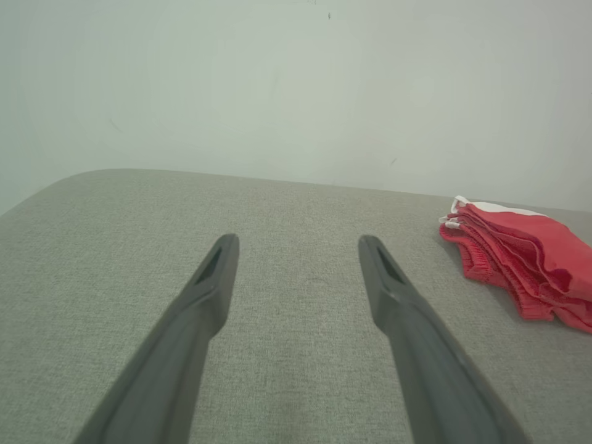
Query: By how much does the camera's distance to the surface at (x=504, y=152) exceed its distance to the surface at (x=300, y=66) (millimeters)? Number only.
Result: 92
Query: What's the straight distance from the surface at (x=300, y=66) over to the surface at (x=193, y=140) (millimeters)? Number only.
Result: 260
Query: Which of these two is further from the camera: the surface at (x=390, y=63), the surface at (x=106, y=174)?
Result: surface at (x=390, y=63)
